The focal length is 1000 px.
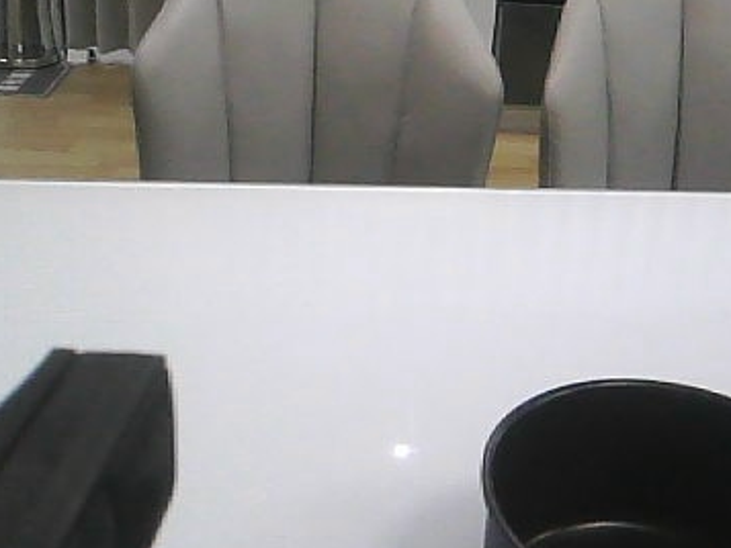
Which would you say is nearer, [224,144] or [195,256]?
[195,256]

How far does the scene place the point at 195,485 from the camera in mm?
562

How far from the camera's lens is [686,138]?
146.1cm

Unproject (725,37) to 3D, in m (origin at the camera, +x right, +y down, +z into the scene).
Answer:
(0.532, -0.349, 1.422)

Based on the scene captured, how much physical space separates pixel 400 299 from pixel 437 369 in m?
0.101

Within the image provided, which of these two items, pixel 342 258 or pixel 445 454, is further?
pixel 342 258

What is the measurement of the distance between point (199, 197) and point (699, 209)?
47.7 centimetres

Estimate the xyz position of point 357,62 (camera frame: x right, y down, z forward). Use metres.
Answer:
(-0.013, -0.303, 1.427)

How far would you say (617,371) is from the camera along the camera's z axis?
68.2 centimetres

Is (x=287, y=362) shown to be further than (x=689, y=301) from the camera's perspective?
No

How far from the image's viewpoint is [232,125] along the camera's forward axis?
1.422 m

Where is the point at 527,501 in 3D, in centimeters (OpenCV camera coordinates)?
(8.0, 11.2, 50.0)

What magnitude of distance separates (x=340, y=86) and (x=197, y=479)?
953 mm

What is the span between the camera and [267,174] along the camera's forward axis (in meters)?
1.458

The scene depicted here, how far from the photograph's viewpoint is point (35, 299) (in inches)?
29.26

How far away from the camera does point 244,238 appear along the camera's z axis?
0.849m

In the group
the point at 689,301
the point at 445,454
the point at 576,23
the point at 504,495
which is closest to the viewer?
the point at 504,495

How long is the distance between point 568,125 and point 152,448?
128.5 cm

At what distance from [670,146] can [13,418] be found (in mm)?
1466

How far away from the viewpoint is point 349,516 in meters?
0.540

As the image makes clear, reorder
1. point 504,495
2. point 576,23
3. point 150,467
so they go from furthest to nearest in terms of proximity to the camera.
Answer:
point 576,23 > point 504,495 > point 150,467

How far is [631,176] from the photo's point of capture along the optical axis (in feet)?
4.777

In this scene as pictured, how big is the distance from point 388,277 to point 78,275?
229mm
